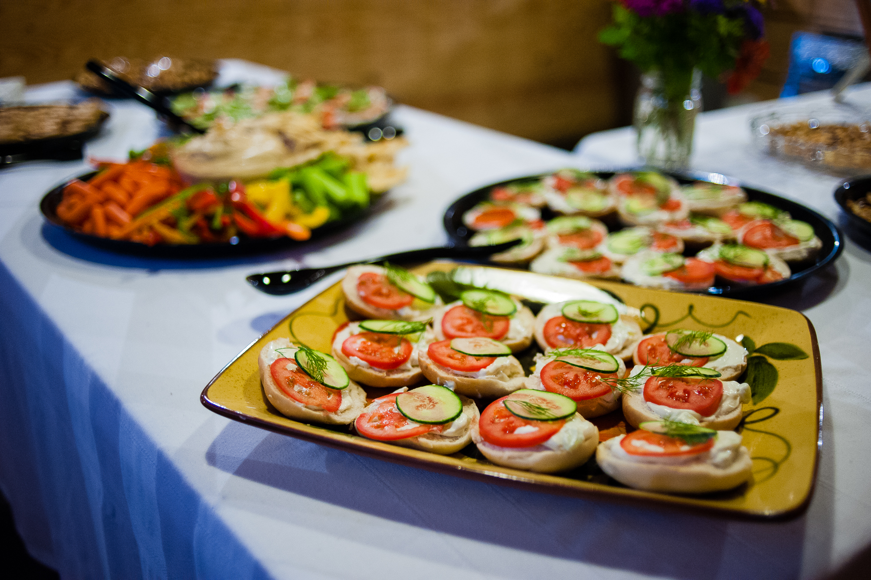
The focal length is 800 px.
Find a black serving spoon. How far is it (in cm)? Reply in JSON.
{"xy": [412, 255], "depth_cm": 61.9}
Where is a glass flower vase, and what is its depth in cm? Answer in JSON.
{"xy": [665, 121], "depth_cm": 84.6}
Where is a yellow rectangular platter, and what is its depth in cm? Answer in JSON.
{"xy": [762, 423], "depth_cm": 41.7}
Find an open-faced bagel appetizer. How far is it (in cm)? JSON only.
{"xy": [676, 458], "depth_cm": 37.7}
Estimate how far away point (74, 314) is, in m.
0.606
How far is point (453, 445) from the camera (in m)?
0.419
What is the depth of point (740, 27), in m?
0.745
